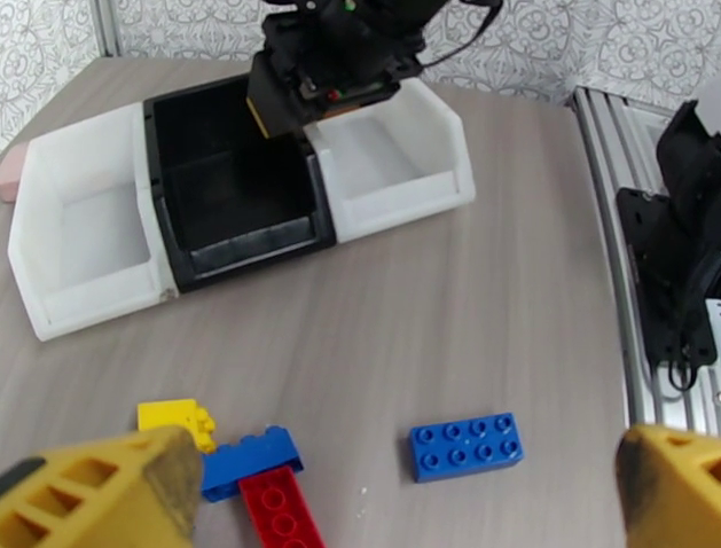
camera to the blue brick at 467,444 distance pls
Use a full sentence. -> Relative to the camera, the blue brick at 467,444 sits at a depth of 261 mm.
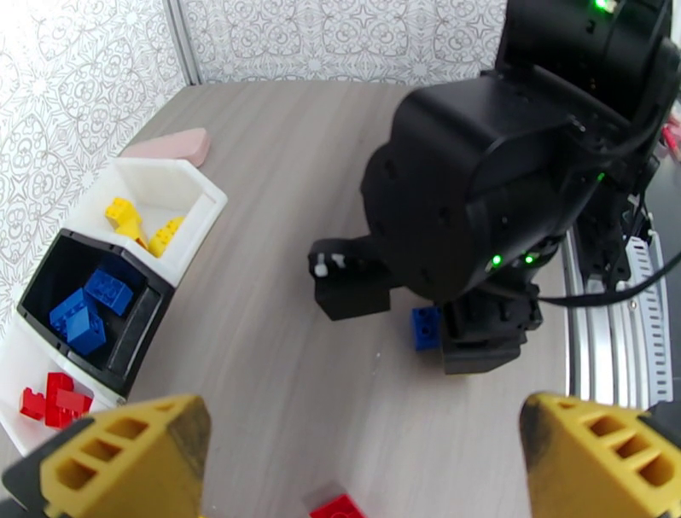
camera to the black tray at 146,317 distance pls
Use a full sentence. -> Relative to the camera, the black tray at 146,317 sits at a depth of 288 mm.
